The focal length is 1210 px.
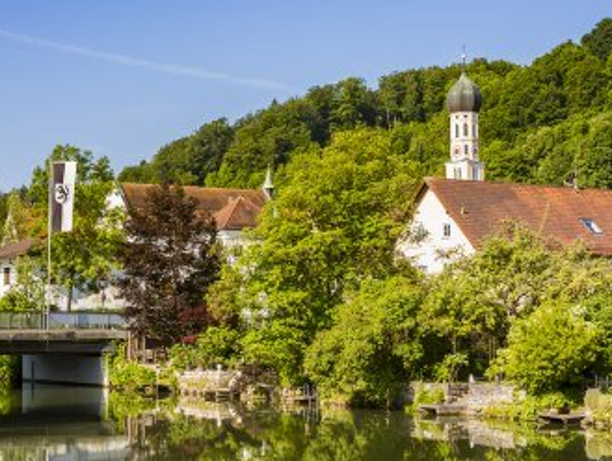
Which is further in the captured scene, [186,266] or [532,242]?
[186,266]

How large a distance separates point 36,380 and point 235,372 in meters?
16.9

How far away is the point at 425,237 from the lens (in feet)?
199

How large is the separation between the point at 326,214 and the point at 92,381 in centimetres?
1733

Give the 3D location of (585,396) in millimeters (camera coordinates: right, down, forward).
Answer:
(9495, 5704, 42122)

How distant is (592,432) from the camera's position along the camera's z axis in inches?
1549

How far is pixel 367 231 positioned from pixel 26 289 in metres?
20.5

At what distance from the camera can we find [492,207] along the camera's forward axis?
6197 cm

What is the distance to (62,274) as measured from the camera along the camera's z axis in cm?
6235

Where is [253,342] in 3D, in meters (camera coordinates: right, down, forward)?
(-2.20, 4.75, 50.91)

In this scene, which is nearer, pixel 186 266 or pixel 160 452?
pixel 160 452

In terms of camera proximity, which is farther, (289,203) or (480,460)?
(289,203)

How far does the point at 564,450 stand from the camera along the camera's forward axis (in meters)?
34.4

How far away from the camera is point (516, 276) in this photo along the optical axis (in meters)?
45.9

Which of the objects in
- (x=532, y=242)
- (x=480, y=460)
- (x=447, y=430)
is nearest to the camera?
(x=480, y=460)

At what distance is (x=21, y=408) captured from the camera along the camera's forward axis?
51.1 metres

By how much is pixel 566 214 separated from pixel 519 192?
269 cm

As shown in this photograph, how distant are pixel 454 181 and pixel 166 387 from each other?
18010mm

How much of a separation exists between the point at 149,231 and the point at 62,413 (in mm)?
13095

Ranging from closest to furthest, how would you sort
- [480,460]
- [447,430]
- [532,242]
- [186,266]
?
1. [480,460]
2. [447,430]
3. [532,242]
4. [186,266]

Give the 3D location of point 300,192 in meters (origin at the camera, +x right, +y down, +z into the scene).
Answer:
(-0.26, -1.64, 52.47)

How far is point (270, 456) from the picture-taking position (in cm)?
3393

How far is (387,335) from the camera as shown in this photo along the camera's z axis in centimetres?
4663
